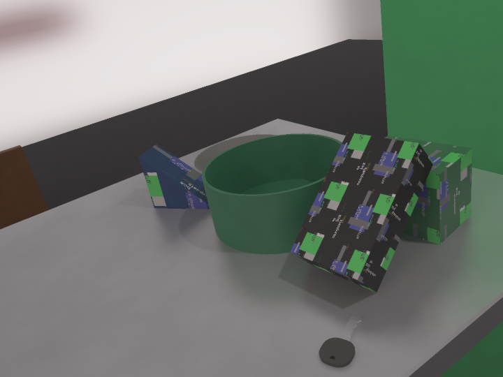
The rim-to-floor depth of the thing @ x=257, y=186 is 6.1 cm.
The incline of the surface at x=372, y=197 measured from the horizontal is 39°.
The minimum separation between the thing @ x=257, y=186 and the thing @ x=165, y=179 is 0.8 cm.
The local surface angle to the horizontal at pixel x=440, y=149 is 0°.
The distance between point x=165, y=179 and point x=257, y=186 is 11.7 cm.
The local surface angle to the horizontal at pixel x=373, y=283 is 90°.
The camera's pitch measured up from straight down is 65°.
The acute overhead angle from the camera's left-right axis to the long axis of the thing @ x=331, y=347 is 56°.
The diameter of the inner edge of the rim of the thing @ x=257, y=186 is 15.3 cm.
